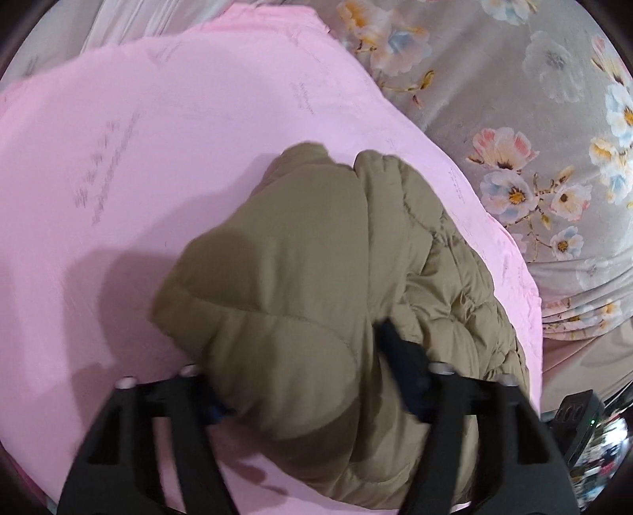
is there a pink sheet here Yes.
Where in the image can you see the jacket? (317, 285)
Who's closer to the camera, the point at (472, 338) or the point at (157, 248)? Closer: the point at (157, 248)
